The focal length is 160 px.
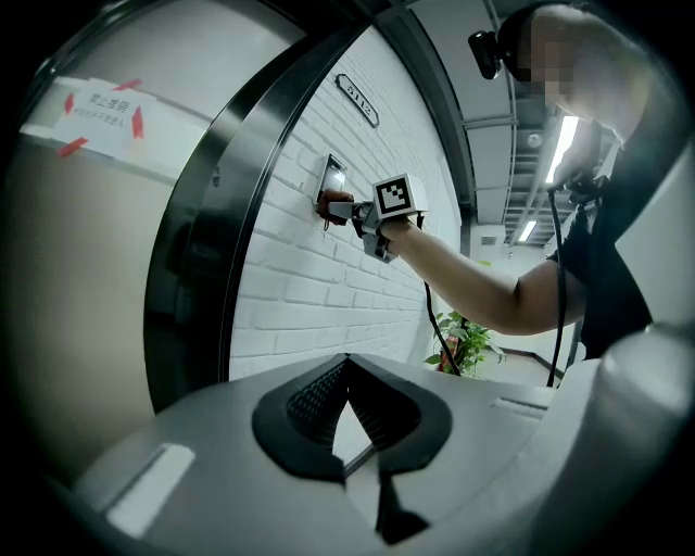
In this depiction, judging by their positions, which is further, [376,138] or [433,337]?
[433,337]

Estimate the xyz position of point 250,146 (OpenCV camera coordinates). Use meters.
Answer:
(-0.174, -0.232, 0.220)

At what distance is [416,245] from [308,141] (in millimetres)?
376

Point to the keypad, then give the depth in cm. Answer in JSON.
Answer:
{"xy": [329, 177], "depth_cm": 38.4}

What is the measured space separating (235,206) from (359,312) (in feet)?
1.612

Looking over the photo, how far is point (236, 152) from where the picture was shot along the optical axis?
206 mm

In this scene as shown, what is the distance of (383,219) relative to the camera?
10.94 inches

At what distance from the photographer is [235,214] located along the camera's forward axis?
227 mm

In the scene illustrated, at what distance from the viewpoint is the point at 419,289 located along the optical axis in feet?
3.595

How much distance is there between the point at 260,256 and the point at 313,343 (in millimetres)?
274

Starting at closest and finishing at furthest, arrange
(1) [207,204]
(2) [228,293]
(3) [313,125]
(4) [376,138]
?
(1) [207,204]
(2) [228,293]
(3) [313,125]
(4) [376,138]

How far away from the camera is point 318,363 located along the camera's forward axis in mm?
93

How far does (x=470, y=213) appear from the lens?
119.40 inches

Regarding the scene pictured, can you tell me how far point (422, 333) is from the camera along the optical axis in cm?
135.0

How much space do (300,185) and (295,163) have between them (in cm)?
5.5

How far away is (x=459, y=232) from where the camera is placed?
302.5cm

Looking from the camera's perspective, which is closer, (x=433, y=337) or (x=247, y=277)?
(x=247, y=277)

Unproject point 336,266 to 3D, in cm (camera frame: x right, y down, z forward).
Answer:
(-3.5, -2.8, 47.1)
